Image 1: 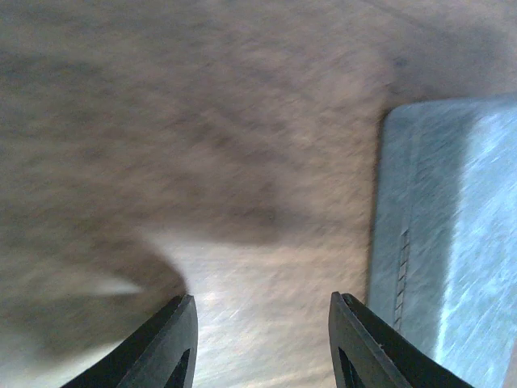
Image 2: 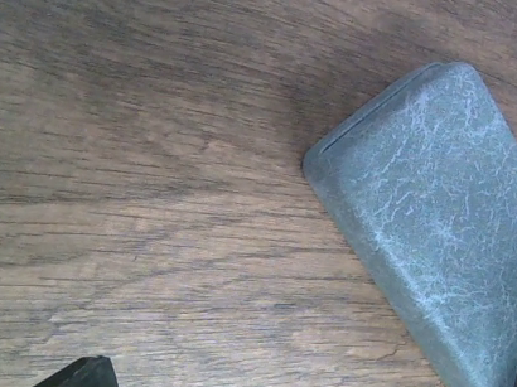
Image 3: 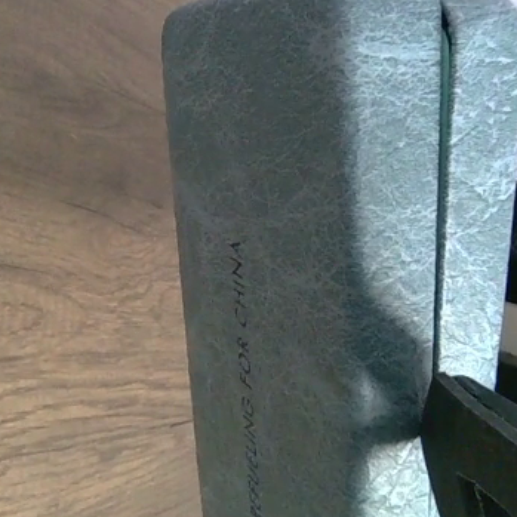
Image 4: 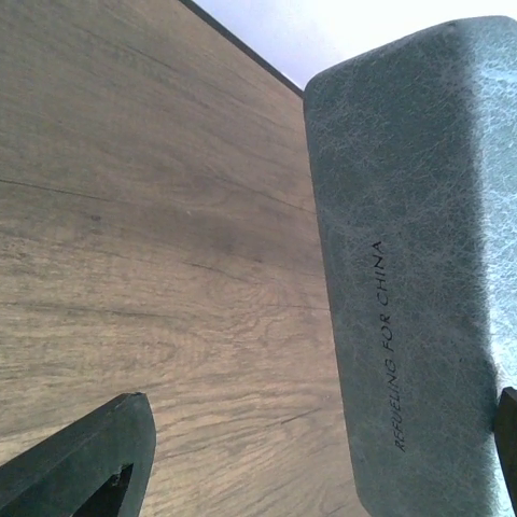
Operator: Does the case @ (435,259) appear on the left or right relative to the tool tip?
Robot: right
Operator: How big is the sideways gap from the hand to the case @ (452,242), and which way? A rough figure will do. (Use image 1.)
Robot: right: 0.06 m
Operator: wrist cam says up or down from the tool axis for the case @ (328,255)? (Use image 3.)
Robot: up
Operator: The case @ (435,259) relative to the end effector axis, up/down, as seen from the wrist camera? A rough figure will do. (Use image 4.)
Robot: up: 0.03 m
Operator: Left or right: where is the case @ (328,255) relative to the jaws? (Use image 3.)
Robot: right
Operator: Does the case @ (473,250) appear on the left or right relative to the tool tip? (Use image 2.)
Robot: right
